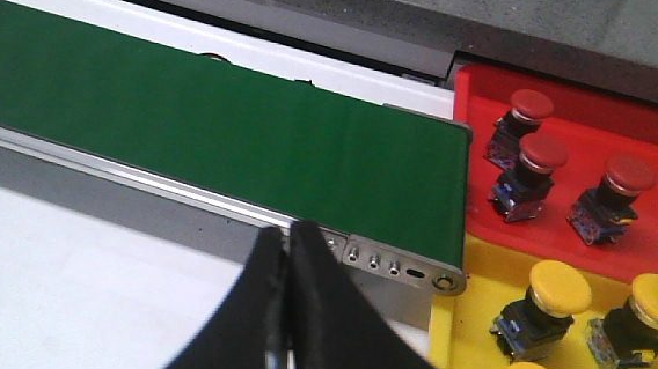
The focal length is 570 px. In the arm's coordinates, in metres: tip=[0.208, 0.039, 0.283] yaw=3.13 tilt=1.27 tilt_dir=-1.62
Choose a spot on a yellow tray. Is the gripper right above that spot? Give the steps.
Yellow tray: pixel (461, 340)
Where the gripper would land: below the image
Gap right in the image ≈ 0.147 m
Gap up in the image ≈ 0.150 m
Image right, in the arm's axes = (cos(yaw), sin(yaw)) = (cos(3.13), sin(3.13)) = (-1.000, 0.012)
Image up, in the arm's axes = (-sin(yaw), cos(yaw)) = (-0.012, -1.000)
Move = gap right × image right + gap up × image up = 0.147 × (-1.000, 0.012) + 0.150 × (-0.012, -1.000) = (-0.149, -0.148) m
Target = tip + move = (0.208, 0.039) + (-0.149, -0.148) = (0.059, -0.109) m
Length of the move = √((-0.149)² + (-0.148)²) = 0.210 m
Lined up (within 0.02 m)? 0.210 ≥ 0.02, so no
